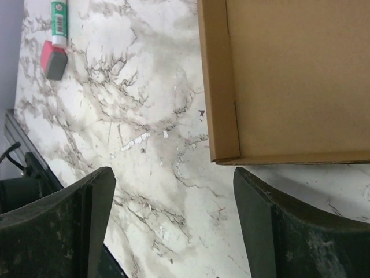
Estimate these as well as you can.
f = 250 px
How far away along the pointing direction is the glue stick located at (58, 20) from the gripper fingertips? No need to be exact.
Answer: 28 cm
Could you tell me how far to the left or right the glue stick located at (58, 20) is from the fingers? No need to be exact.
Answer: 17 cm left
